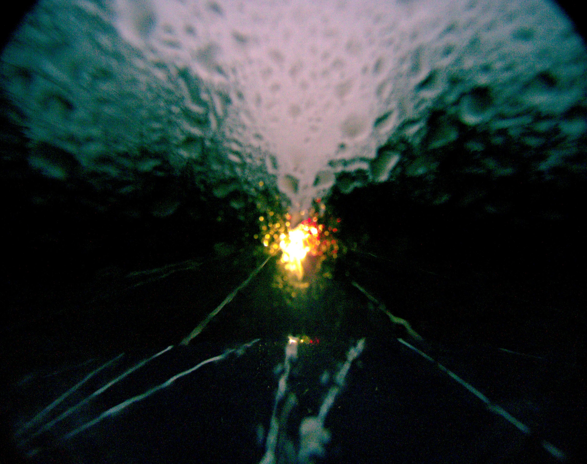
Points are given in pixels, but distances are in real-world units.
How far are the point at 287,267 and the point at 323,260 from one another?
278cm

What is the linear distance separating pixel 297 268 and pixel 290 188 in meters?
72.5

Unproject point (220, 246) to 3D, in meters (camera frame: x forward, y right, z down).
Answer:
(23.53, -8.46, 1.35)

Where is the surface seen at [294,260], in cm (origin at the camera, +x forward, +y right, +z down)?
(1183, 0, 152)

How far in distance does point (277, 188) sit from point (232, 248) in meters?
23.7

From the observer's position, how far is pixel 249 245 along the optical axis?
28.3m

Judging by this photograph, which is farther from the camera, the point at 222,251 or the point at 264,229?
the point at 264,229

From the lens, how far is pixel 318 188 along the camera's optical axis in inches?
2783

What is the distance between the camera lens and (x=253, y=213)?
133ft

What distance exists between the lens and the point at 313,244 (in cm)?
4693

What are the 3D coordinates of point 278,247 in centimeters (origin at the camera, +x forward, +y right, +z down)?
(2412, -191, 152)

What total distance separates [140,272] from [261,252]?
379 inches

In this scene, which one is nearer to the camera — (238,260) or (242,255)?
(238,260)

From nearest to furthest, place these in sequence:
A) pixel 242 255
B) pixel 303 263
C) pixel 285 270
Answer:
pixel 285 270 < pixel 303 263 < pixel 242 255

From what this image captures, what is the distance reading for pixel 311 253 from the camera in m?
15.5

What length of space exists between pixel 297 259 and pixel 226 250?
40.6ft

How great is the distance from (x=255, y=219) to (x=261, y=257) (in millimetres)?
33721

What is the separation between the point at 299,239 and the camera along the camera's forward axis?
130ft

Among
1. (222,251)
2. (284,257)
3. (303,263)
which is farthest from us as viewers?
(222,251)

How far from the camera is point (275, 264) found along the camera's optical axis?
1089cm

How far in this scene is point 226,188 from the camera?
82.2ft

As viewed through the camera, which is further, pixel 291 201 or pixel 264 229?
pixel 291 201

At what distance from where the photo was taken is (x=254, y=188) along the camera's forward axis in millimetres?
34047
